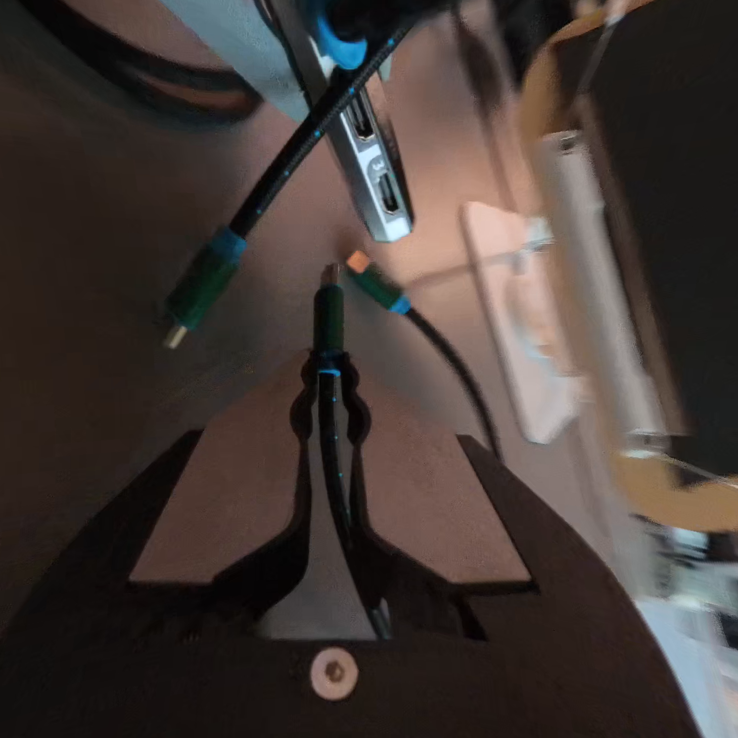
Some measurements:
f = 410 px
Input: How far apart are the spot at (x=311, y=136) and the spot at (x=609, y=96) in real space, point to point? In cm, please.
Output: 24.0 centimeters
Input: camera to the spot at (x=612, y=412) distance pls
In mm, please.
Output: 282 millimeters
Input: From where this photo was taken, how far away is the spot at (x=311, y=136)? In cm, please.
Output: 12.0 centimeters
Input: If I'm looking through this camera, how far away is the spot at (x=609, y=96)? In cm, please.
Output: 27.1 centimeters
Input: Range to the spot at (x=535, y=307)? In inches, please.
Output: 17.0 inches
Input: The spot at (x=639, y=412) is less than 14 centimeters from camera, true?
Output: no
